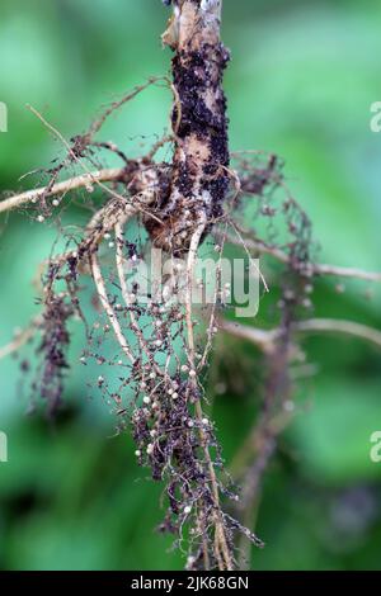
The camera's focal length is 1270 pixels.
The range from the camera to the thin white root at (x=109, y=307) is 15.3 cm.
